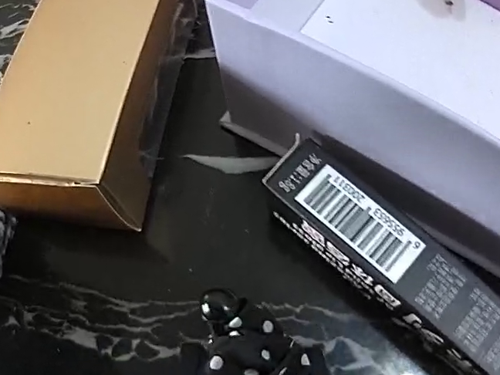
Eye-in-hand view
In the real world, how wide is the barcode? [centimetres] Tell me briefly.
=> Side to side, the width of the barcode is about 1.2cm.
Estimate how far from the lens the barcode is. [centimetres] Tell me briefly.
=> The barcode is at a depth of 11.5cm.
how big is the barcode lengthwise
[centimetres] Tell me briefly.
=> The estimated length of the barcode is 3.2cm.
